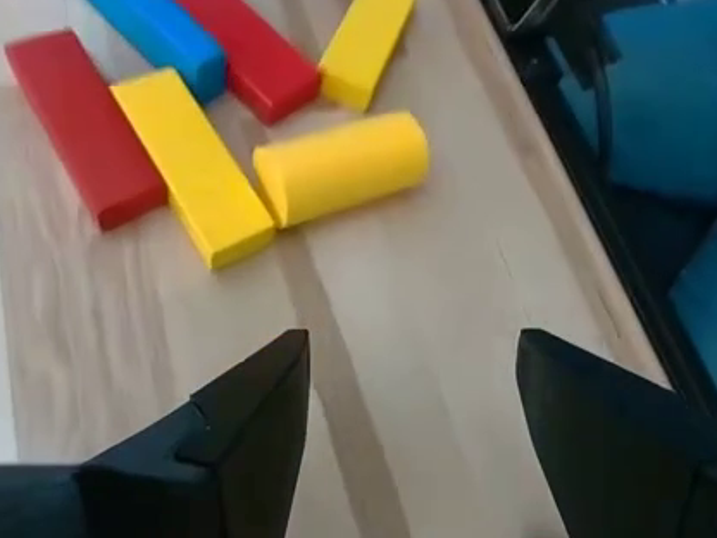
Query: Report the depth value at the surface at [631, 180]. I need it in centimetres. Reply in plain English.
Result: The range from the camera to the surface at [631, 180] is 65 centimetres.
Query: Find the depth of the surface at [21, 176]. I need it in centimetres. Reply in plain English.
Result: From the viewpoint of this photo, the surface at [21, 176] is 19 centimetres away.
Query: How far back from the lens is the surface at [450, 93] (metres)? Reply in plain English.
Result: The estimated depth of the surface at [450, 93] from the camera is 0.26 metres.
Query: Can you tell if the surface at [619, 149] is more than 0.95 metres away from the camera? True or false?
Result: false
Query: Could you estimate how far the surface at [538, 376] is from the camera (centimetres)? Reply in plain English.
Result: Relative to the camera, the surface at [538, 376] sits at a depth of 9 centimetres.
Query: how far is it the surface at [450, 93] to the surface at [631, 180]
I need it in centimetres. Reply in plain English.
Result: The direct distance between the surface at [450, 93] and the surface at [631, 180] works out to 48 centimetres.
